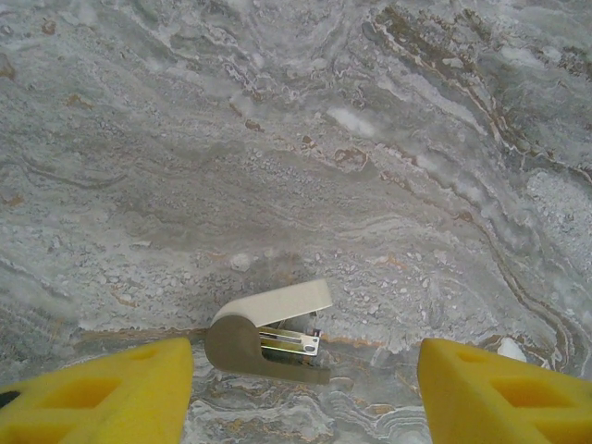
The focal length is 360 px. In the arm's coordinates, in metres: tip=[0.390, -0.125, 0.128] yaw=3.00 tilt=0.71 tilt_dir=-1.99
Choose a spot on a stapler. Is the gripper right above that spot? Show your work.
Stapler: at (239, 337)
Spot straight below the gripper: (264, 334)
Gap right in the image: about -0.013 m
Gap up in the image: about -0.001 m
Image right, in the arm's axes = (cos(yaw), sin(yaw)) = (cos(3.00), sin(3.00)) = (-0.990, 0.141)
Image up, in the arm's axes = (-sin(yaw), cos(yaw)) = (-0.141, -0.990)
Move = gap right * image right + gap up * image up = -0.013 * (-0.990, 0.141) + (-0.001) * (-0.141, -0.990) = (0.013, -0.001) m
Target = tip + move = (0.390, -0.125) + (0.013, -0.001) = (0.403, -0.126) m
Length of the move = sqrt(0.013^2 + (-0.001)^2) = 0.013 m
Lined up (within 0.02 m)? 0.013 < 0.02, so yes
